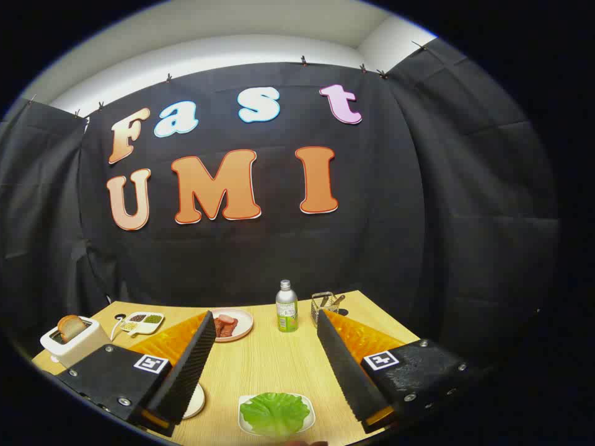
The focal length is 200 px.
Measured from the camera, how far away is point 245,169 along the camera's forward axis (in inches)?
29.78

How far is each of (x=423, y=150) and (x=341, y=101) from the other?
18.21 inches

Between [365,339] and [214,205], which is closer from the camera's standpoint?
[365,339]

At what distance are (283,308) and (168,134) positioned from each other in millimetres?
942

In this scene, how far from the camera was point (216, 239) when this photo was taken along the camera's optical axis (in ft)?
2.57

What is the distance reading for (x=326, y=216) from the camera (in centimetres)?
82.4

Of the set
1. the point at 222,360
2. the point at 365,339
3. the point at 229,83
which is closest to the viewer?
the point at 365,339

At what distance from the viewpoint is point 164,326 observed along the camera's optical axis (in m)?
0.49

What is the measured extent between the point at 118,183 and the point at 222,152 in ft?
1.92

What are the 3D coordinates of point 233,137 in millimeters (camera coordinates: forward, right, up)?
(745, -251, 410)

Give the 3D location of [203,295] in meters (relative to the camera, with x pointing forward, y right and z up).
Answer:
(0.794, -0.416, -0.380)

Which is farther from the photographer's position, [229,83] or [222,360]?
[229,83]

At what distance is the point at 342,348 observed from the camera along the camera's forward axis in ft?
0.29

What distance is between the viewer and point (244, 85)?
2.385 feet

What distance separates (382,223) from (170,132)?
3.478ft

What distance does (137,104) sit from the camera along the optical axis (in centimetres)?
66.0

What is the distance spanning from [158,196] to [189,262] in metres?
0.37

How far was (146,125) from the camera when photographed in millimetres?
687

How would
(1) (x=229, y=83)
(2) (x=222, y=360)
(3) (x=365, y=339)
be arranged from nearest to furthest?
(3) (x=365, y=339) < (2) (x=222, y=360) < (1) (x=229, y=83)

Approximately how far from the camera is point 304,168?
0.79m

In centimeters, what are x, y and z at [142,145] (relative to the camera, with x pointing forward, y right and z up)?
(69.8, -72.1, 44.6)

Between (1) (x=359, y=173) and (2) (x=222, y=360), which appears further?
(1) (x=359, y=173)

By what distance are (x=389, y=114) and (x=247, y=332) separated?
3.981 feet
